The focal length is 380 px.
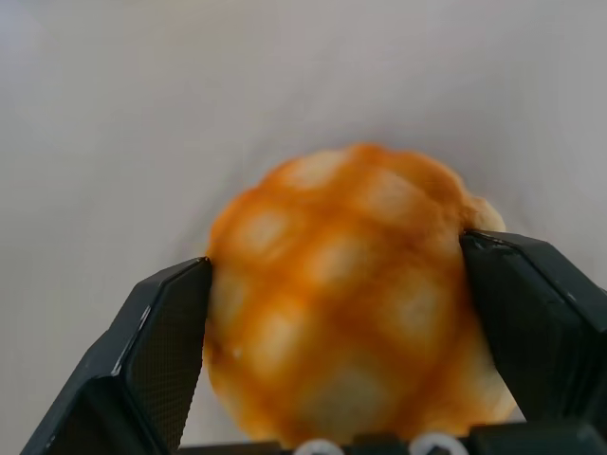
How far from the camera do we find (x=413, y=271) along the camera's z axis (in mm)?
79

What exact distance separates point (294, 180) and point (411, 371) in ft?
0.167

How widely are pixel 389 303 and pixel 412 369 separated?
0.044 ft

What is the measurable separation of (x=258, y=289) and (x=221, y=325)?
1.5 centimetres

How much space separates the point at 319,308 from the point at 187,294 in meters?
0.030

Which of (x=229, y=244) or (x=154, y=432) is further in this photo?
(x=229, y=244)

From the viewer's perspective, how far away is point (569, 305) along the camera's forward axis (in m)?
0.061

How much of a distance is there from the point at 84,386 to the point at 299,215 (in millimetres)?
52

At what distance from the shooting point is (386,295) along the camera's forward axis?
0.248ft

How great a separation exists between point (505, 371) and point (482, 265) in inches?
0.85

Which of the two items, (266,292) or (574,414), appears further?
(266,292)

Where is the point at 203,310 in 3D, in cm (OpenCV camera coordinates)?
(-2.3, 2.1, 9.4)

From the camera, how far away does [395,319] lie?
0.075 m

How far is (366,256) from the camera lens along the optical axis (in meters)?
0.078

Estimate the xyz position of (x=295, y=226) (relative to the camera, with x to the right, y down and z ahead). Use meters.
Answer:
(0.000, 0.000, 0.086)

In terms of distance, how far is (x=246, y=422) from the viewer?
8.3 cm

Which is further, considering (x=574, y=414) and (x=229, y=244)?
(x=229, y=244)

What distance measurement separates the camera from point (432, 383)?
75 mm

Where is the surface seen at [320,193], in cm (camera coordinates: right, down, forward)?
(0.5, -0.7, 8.7)

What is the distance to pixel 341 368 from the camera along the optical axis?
0.072 m

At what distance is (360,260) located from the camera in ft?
0.254
